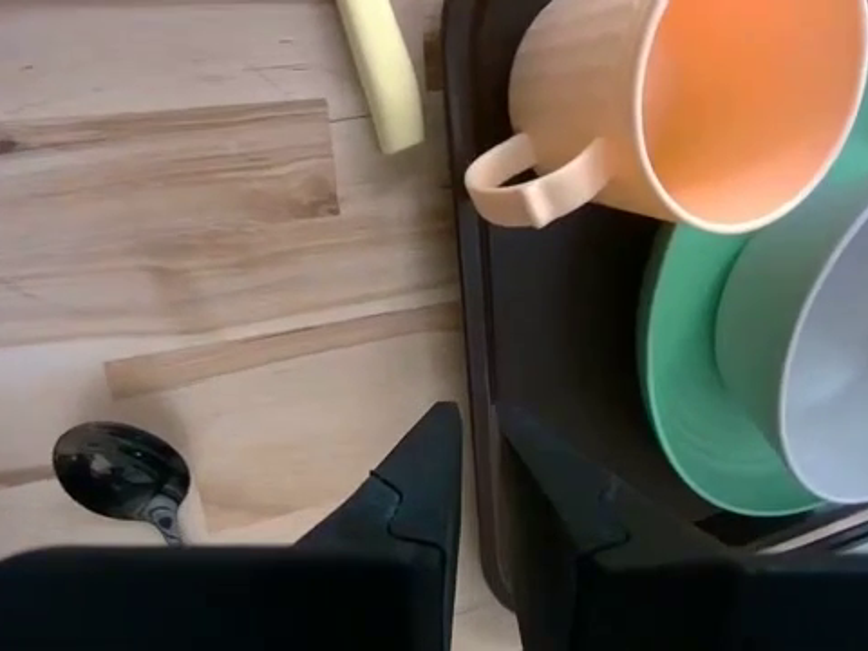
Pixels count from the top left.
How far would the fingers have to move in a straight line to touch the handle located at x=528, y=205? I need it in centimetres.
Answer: 8.5cm.
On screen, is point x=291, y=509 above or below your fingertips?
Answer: Below.
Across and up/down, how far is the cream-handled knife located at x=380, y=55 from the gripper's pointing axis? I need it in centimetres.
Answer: Left by 2.7cm, up by 7.7cm.
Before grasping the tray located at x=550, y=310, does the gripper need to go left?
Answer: No.
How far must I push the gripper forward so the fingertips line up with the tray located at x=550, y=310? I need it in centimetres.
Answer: 16.8cm.
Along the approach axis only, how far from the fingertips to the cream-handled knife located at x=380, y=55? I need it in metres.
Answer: 0.130m.
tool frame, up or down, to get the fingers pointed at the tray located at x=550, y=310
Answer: Down.
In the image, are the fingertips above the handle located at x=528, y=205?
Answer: No.
